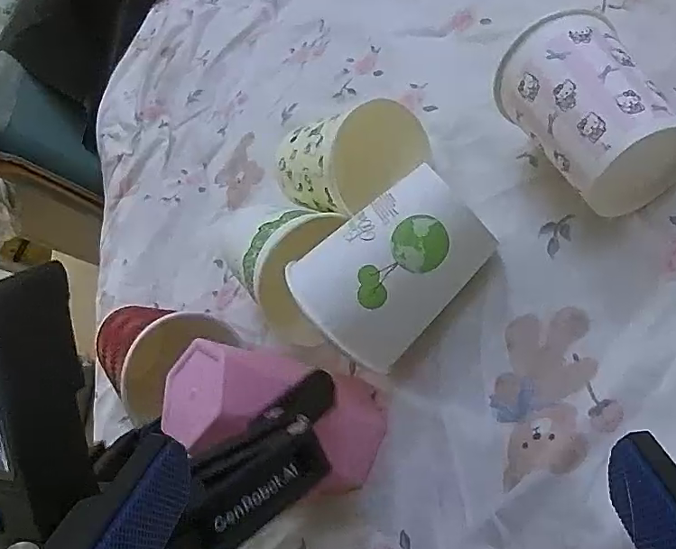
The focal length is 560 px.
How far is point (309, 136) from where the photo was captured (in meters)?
0.299

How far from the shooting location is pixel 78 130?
67.8cm

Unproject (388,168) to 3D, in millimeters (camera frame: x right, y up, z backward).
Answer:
(26, 57, -293)

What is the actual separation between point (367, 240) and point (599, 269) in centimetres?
10.1

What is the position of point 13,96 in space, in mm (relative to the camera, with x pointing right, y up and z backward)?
(-424, 228, -606)

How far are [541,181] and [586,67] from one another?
0.241 feet

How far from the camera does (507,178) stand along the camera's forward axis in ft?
0.884

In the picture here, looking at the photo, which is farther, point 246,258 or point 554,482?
point 246,258

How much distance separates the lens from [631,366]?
19.4cm

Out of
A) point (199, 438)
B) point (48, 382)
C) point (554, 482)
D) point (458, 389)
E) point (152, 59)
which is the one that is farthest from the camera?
point (152, 59)

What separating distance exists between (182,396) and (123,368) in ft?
0.267

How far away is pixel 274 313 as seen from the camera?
0.903 ft

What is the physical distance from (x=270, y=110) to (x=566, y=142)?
30.0 cm

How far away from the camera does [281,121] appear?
0.430 metres

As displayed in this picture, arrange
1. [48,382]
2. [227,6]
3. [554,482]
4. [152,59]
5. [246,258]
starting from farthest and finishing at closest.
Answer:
[152,59] → [227,6] → [246,258] → [554,482] → [48,382]

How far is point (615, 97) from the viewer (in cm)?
18.3

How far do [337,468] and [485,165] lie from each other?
0.172 metres

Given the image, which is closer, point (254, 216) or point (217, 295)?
point (254, 216)

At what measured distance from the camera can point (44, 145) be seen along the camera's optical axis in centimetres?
62.1

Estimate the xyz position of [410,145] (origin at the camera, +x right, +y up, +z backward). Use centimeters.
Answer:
(3.9, 7.1, -29.7)

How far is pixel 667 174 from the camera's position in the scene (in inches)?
7.82

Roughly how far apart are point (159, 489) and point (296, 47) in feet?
1.417

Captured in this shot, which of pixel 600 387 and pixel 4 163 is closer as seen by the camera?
pixel 600 387
